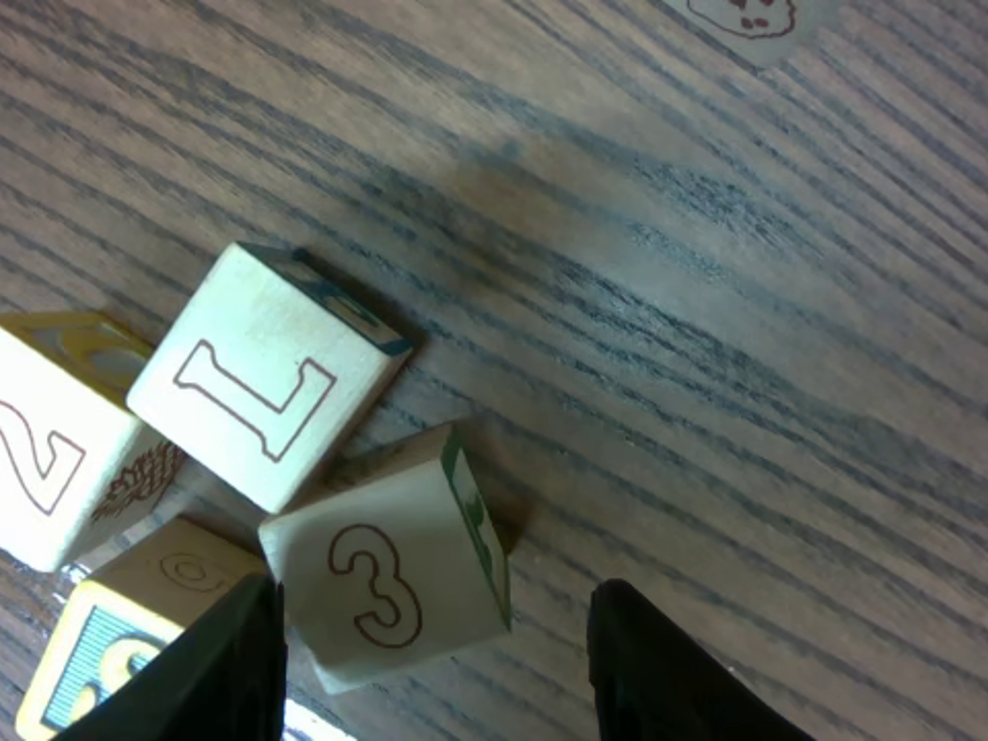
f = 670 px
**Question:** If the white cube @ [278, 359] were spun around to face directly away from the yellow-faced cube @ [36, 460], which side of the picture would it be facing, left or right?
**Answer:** right

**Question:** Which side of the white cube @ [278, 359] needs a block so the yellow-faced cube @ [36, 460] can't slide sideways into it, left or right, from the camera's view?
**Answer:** left

